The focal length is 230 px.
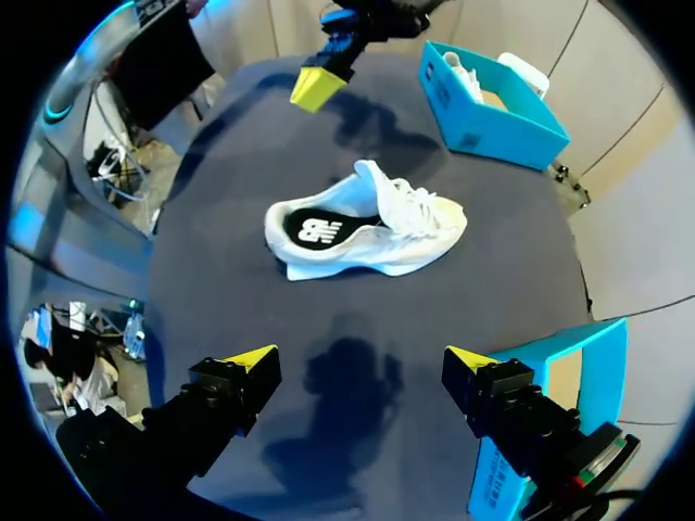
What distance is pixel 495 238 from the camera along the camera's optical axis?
371 mm

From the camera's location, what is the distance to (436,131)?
43.6 centimetres

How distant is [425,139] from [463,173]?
111 mm

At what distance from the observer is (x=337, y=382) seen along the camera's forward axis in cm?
29.9

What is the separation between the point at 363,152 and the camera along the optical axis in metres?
0.41

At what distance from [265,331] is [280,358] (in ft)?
0.15

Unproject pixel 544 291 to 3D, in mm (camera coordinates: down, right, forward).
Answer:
(49, 362, 348)

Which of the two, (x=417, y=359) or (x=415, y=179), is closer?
(x=417, y=359)

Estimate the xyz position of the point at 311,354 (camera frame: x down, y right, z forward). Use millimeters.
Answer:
(126, -74, 308)

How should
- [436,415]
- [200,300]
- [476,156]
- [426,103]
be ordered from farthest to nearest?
[426,103] > [476,156] > [200,300] > [436,415]

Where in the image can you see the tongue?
(369,179)

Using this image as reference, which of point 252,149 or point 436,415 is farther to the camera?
point 252,149

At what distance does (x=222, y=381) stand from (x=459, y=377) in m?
0.10

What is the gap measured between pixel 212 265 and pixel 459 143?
0.53 meters

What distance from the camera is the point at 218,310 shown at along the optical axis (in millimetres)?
316

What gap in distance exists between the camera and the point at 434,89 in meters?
0.42

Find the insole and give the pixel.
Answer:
(320, 230)

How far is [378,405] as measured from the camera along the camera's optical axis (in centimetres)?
29.2

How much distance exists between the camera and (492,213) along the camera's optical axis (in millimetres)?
385
